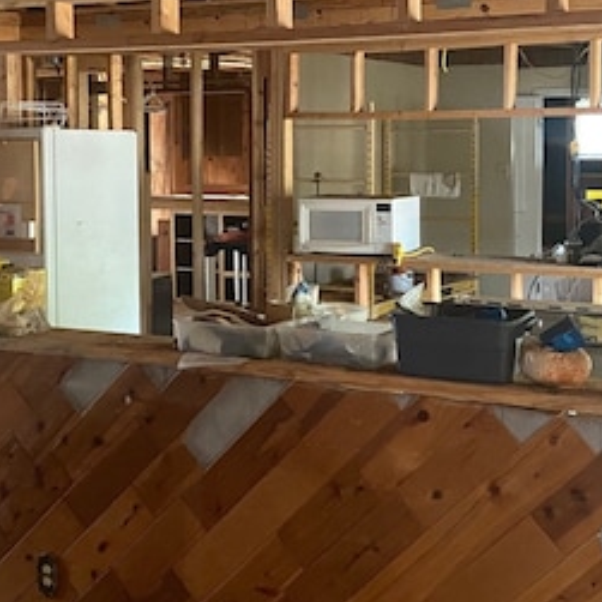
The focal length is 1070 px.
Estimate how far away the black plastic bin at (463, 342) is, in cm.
297.1
